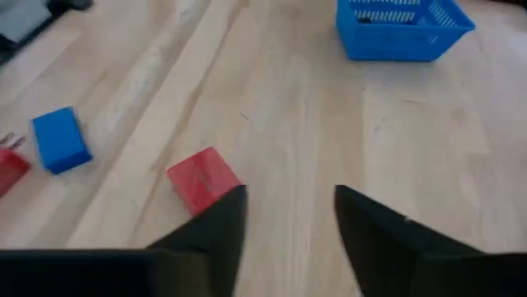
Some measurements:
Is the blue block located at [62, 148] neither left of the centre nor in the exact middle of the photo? no
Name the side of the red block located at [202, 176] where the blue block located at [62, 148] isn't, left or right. right
